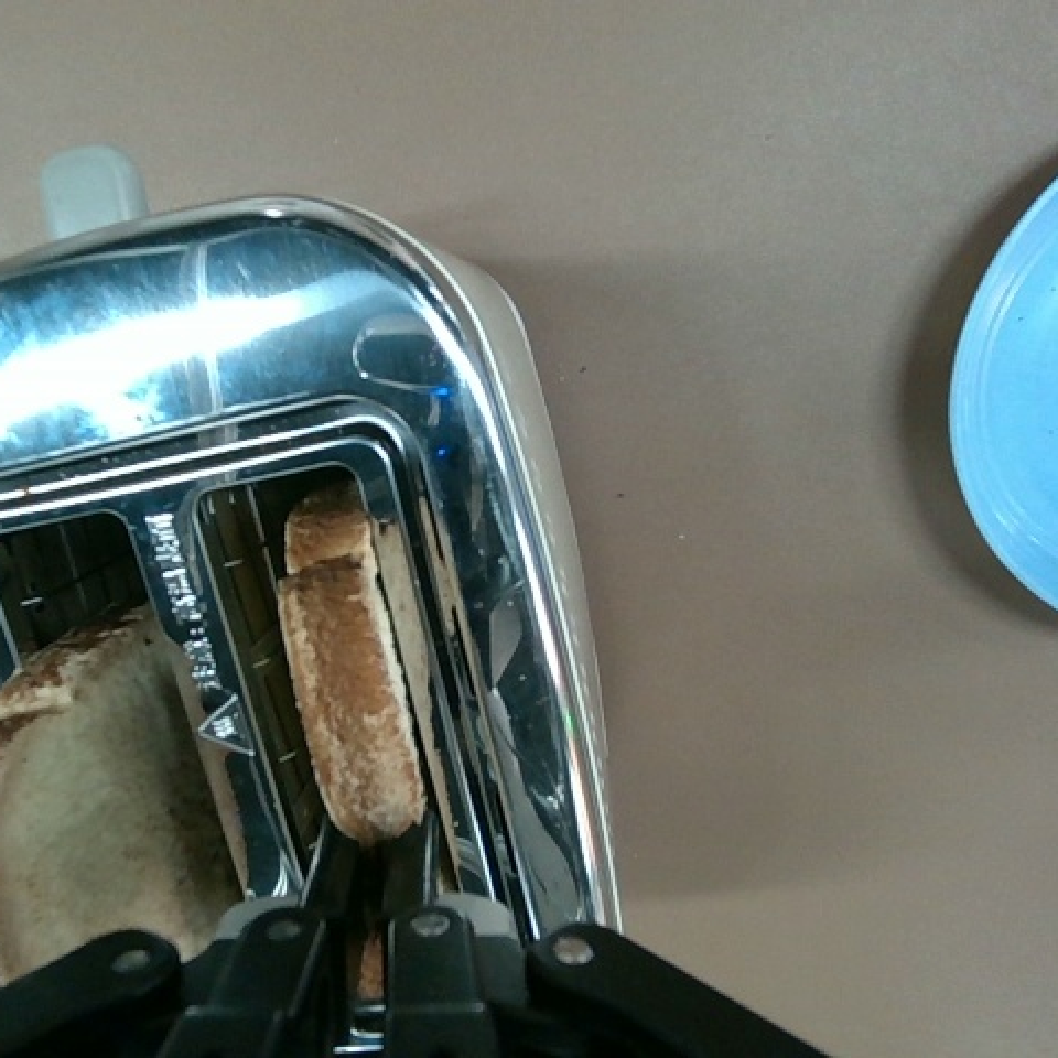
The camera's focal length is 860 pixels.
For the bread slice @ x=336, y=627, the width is 0.019 m.
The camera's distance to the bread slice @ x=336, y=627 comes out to 0.152 m.
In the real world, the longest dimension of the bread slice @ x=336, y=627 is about 0.072 m.
